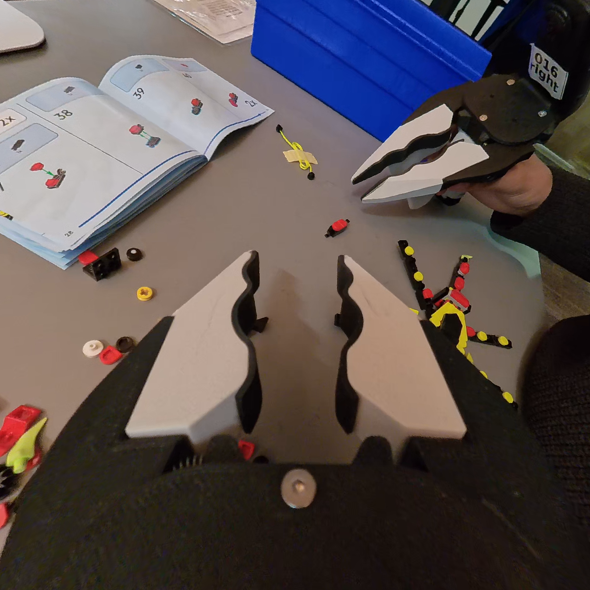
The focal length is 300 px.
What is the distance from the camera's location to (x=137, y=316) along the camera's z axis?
0.541 feet

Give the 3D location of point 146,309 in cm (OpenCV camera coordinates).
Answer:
(-8.2, 0.7, 16.8)

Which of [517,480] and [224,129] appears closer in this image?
[517,480]

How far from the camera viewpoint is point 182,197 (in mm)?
215

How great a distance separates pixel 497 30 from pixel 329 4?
7.846 feet

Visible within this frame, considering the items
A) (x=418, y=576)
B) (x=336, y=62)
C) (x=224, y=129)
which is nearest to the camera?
(x=418, y=576)

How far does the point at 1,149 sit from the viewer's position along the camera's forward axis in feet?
0.567

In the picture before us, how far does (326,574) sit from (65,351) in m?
0.154

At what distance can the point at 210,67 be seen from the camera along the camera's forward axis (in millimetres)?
314

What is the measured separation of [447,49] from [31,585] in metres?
0.612

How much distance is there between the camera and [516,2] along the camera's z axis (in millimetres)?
1686

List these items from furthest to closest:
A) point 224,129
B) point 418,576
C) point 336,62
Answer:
point 336,62, point 224,129, point 418,576

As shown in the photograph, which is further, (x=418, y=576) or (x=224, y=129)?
(x=224, y=129)

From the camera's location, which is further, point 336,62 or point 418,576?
point 336,62

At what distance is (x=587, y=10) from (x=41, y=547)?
0.305 meters

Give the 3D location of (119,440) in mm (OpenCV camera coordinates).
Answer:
(-36, 29, 63)

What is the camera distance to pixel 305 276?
220 mm

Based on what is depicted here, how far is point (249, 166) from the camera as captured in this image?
25.8 cm

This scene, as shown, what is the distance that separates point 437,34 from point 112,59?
0.434 meters

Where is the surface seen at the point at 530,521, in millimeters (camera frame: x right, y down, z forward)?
(39, 38, 50)

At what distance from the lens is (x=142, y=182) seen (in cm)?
18.5

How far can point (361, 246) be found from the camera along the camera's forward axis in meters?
0.259

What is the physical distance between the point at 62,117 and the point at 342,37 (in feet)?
0.917
